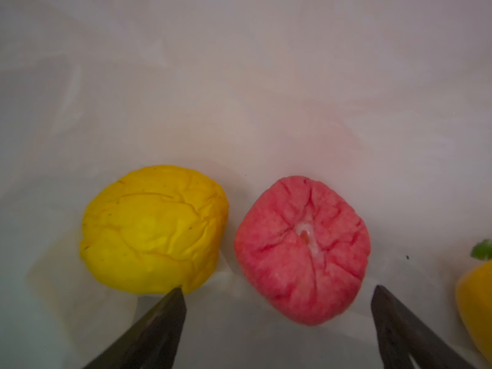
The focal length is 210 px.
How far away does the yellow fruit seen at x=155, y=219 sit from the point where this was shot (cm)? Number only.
10.1
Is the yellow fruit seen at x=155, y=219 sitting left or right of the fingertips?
left
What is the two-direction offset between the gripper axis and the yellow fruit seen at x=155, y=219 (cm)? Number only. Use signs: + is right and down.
(-5.8, -2.6)
